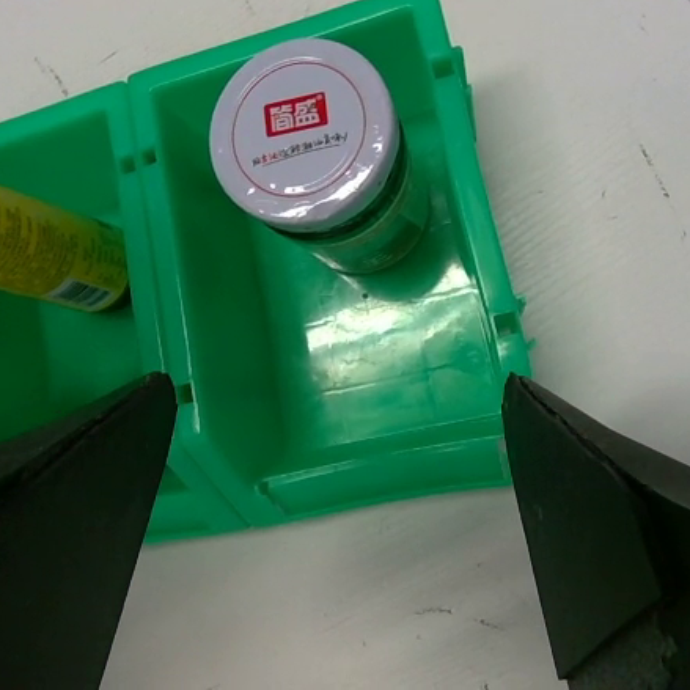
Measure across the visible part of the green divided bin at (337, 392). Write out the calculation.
True span ≈ 18.1 cm
Opposite edges: (134, 76), (214, 532)
Apparent span = √((214 − 134)² + (532 − 76)²) = 463 px
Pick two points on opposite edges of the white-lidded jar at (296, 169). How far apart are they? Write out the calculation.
True span ≈ 5.9 cm
Opposite edges: (227, 196), (402, 128)
Apparent span = √((402 − 227)² + (196 − 128)²) = 188 px
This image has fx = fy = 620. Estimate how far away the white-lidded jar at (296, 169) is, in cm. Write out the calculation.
Distance from the camera = focal length × true span ÷ apparent span = 620 × 5.9 ÷ 188 = 19.5 cm
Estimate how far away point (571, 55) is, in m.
0.274
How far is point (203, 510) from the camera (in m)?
0.243
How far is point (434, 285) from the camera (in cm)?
27.4
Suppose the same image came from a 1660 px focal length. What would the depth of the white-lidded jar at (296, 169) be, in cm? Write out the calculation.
Distance from the camera = focal length × true span ÷ apparent span = 1660 × 5.9 ÷ 188 = 52.1 cm
